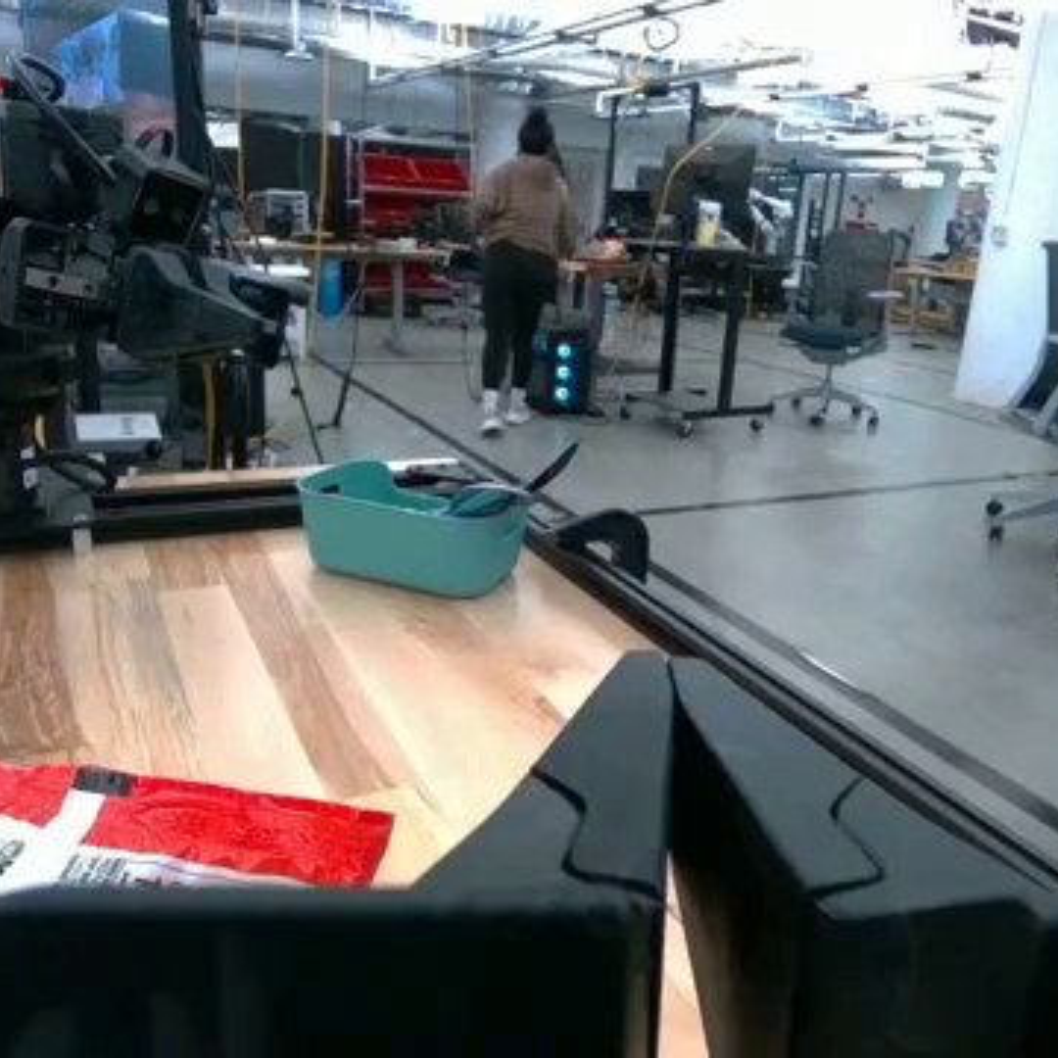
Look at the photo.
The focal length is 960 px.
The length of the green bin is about 154 millimeters.
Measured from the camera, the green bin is 644 millimeters away.
